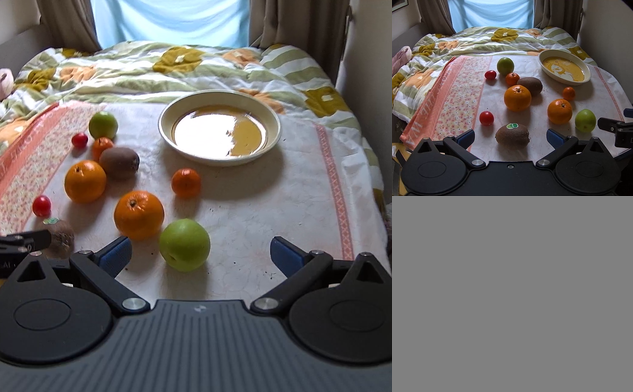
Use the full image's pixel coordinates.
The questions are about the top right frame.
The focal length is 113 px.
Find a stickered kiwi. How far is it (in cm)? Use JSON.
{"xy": [512, 136], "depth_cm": 18.9}
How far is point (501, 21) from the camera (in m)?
1.22
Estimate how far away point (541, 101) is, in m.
0.28
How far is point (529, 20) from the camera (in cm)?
120.4
